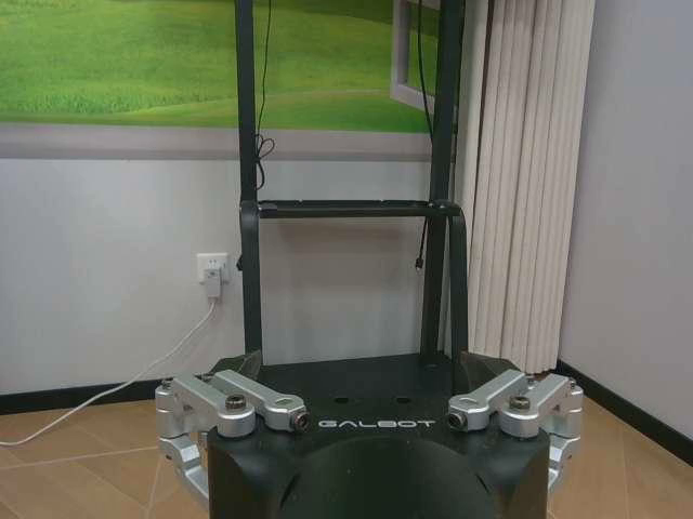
**Distance from camera to the point at 427,190: does it exceed 200 cm?
A) No
B) Yes**
A) No

**dist the point at 427,190 to the point at 556,343?
A) 22.3 cm
B) 13.0 cm
C) 65.4 cm
D) 38.2 cm**
C) 65.4 cm

**Is the point at 622,66 further away from the camera than the point at 26,22?
A) No
B) Yes**
B) Yes

